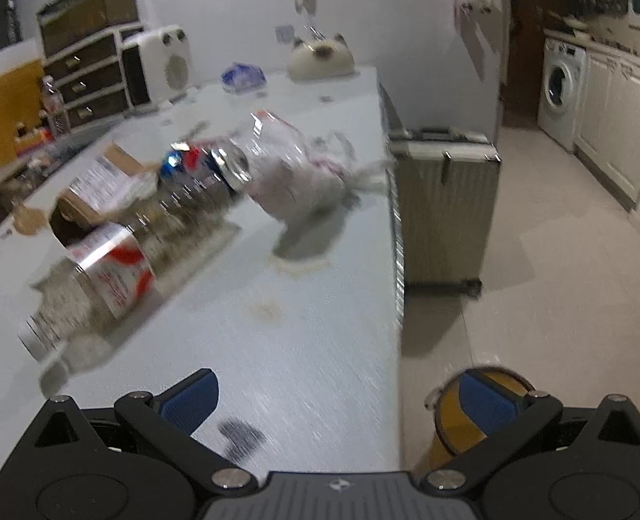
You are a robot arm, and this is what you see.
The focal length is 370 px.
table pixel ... (301, 361)
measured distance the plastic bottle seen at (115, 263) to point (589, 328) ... 1389 mm
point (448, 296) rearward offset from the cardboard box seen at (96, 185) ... 898 mm
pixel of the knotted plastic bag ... (296, 175)
